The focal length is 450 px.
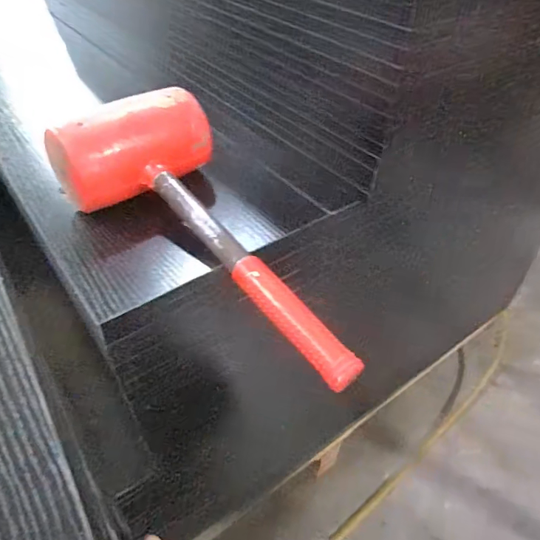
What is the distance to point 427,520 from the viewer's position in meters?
0.854

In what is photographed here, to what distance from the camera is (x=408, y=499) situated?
34.38 inches

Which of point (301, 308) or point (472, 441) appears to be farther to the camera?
point (472, 441)

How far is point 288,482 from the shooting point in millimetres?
778

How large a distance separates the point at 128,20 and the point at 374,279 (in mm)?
749

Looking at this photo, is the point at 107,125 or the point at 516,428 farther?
the point at 516,428

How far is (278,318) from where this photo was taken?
0.312 m

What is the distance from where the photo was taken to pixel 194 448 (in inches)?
20.38

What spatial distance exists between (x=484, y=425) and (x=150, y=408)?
756mm

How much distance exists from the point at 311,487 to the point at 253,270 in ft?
2.026

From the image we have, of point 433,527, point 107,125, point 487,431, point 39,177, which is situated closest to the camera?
point 107,125

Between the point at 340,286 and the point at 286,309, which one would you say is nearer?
the point at 286,309

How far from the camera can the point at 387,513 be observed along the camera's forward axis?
865 mm

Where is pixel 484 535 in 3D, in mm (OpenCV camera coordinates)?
(389, 484, 822)

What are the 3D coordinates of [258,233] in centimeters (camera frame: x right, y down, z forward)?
(-2.3, -7.5, 94.0)

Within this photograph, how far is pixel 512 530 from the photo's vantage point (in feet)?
2.680

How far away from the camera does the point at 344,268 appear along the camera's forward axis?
91.2 cm

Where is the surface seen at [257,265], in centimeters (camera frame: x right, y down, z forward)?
(-0.9, -0.3, 32.8)

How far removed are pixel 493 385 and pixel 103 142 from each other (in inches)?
38.31

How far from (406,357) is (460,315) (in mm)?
147

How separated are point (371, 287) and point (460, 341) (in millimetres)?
238

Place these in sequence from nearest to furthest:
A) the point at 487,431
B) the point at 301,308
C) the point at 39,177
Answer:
the point at 301,308 < the point at 39,177 < the point at 487,431

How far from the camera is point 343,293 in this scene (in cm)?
91.8
